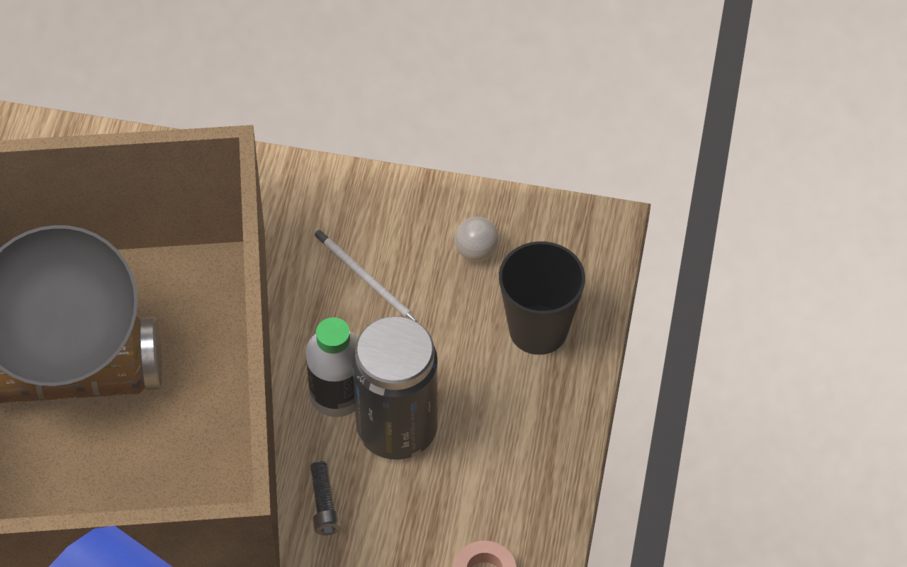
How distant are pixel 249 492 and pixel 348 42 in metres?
1.514

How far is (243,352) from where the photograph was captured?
2.208m

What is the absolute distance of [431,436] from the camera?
7.040ft

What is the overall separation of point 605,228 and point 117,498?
0.540m

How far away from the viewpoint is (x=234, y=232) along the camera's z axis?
2.263m

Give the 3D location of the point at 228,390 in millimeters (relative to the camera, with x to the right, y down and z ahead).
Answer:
(-209, 99, 2185)

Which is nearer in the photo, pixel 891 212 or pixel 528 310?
pixel 528 310

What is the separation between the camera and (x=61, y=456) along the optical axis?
2146 millimetres

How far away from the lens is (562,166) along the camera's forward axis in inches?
134.40

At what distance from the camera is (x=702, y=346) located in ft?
10.656

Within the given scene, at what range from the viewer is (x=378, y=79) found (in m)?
3.499

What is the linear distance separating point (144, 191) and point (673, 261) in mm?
1279

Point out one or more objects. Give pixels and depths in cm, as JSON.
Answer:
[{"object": "ball", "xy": [476, 239], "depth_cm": 223.6}, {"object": "cup", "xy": [541, 295], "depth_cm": 222.6}]

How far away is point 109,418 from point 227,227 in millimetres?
221

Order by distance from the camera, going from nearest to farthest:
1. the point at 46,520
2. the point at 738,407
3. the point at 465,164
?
the point at 46,520, the point at 738,407, the point at 465,164

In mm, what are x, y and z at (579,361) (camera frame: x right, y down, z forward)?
(118, 73, 2209)

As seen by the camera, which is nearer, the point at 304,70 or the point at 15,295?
the point at 15,295

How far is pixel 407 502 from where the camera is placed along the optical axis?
2125 millimetres
